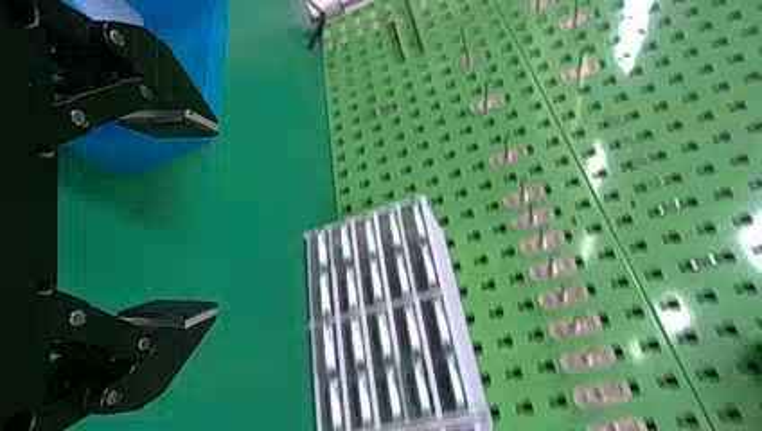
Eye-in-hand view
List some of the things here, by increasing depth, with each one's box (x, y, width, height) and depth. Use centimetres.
blue plastic bin: [66, 0, 162, 172]; 42.0 cm
green pegboard: [323, 0, 439, 431]; 70.9 cm

